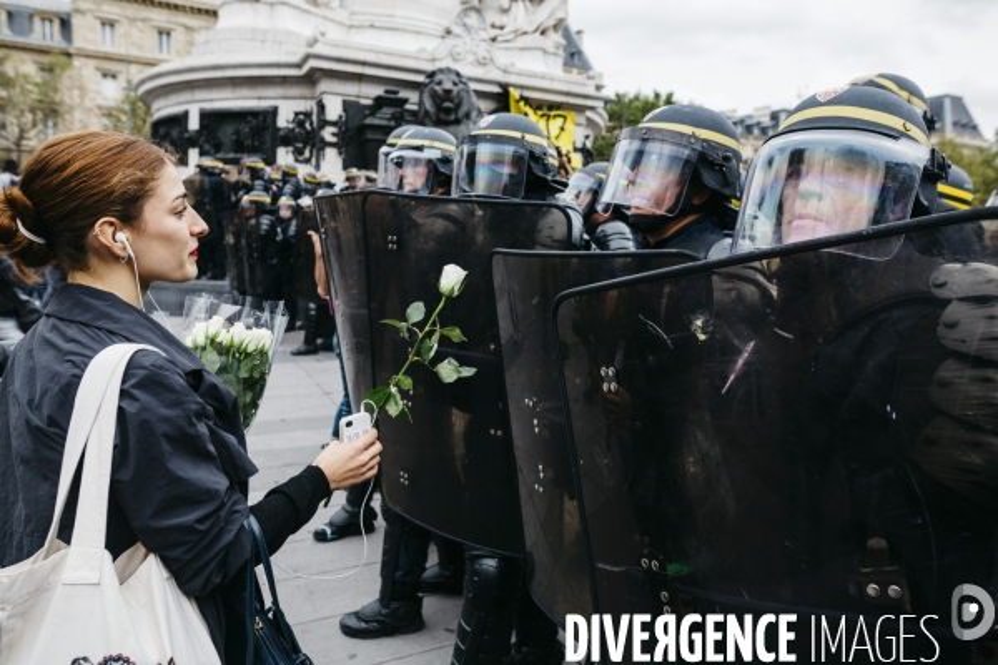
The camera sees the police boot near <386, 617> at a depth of 13.8 feet.
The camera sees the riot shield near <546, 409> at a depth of 8.9 feet.
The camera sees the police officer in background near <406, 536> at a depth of 13.8 feet.
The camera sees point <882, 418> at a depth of 7.2 feet.
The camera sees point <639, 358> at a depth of 7.8 feet.
